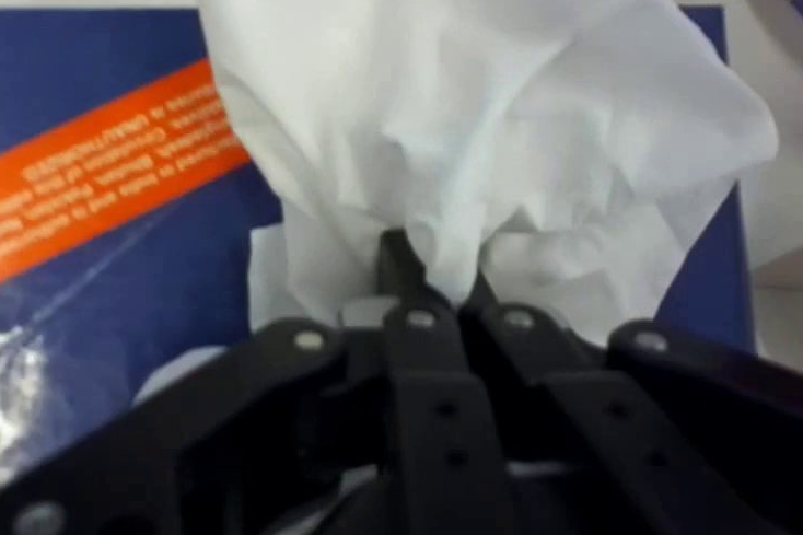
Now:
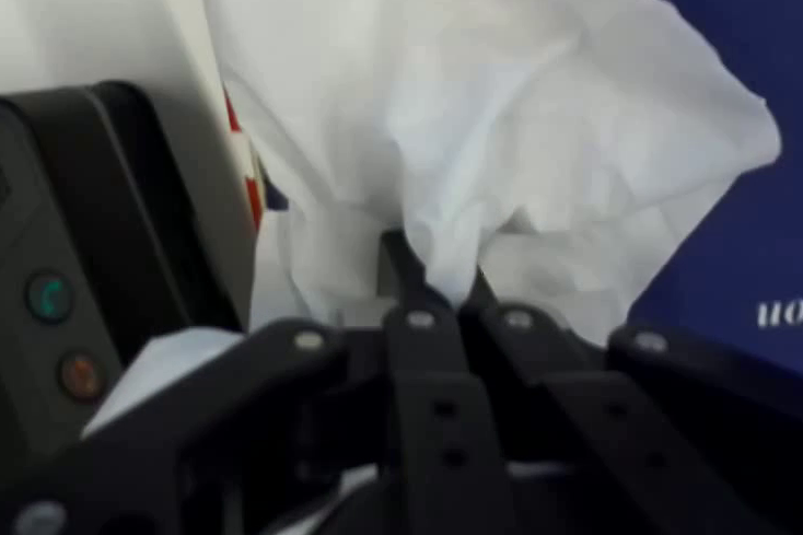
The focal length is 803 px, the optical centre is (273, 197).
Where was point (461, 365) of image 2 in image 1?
on the gripper
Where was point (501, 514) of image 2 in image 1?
on the gripper
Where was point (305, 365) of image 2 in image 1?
on the gripper
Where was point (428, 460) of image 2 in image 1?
on the gripper
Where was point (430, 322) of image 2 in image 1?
on the gripper
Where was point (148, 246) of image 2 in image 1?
out of view
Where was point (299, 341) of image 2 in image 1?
on the gripper
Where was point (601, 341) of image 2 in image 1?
on the gripper
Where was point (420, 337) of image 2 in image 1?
on the gripper
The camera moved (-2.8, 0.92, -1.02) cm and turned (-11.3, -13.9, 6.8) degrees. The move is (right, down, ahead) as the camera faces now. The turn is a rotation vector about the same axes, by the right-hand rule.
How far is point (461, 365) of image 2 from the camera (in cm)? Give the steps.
Match in image 1: it moves with the camera, so can't triangulate
Depth: about 11.4 cm
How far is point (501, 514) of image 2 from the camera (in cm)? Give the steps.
Match in image 1: it moves with the camera, so can't triangulate
Depth: about 7.8 cm
